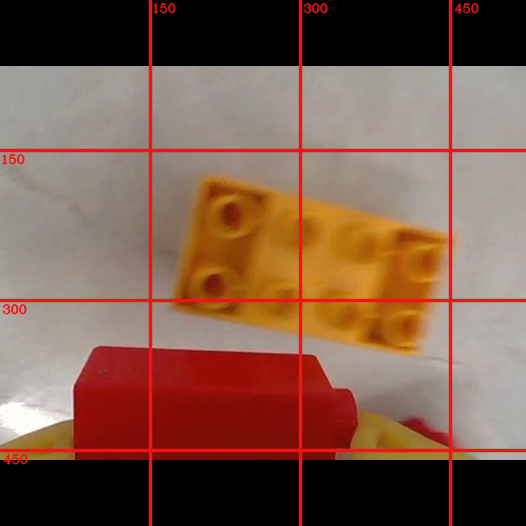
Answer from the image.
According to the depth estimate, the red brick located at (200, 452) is 7.2 centimeters from the camera.
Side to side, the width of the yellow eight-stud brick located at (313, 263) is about 3.1 centimeters.
